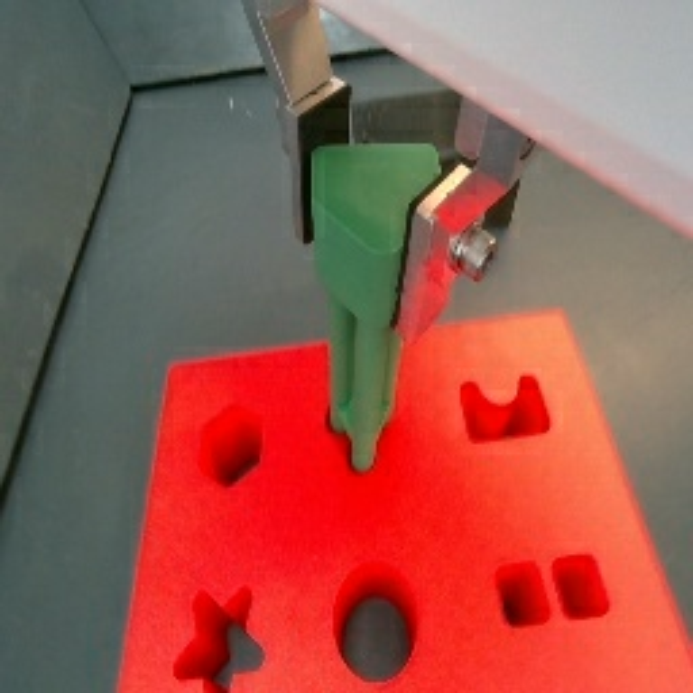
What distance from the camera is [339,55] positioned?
0.48 m

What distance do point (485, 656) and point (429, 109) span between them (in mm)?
329

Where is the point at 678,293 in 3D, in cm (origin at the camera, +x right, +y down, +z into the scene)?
(24.2, -3.0, 29.9)

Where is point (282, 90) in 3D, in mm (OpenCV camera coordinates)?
(-16, -57, 124)

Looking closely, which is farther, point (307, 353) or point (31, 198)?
point (31, 198)

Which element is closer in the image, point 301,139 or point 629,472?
point 301,139

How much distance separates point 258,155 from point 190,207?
3.05 inches

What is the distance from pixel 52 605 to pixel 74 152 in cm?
30.4

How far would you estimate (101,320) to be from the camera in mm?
336

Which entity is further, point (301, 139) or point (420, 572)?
point (420, 572)

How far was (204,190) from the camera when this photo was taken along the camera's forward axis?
1.309ft

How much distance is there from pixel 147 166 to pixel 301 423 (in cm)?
31.6

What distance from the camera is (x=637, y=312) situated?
29.4 centimetres

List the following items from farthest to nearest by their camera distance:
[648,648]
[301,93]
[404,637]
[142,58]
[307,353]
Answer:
1. [142,58]
2. [307,353]
3. [404,637]
4. [648,648]
5. [301,93]

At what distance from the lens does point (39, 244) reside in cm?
33.9

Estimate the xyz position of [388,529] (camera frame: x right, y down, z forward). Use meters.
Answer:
(0.023, 0.062, 0.193)

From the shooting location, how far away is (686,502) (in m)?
0.23

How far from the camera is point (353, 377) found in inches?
7.03

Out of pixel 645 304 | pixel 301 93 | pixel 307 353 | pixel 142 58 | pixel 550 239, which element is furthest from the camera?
pixel 142 58

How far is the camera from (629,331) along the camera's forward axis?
288 mm

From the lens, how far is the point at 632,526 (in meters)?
0.18

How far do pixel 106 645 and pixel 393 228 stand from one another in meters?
0.23

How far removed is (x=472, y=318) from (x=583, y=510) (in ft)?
0.45
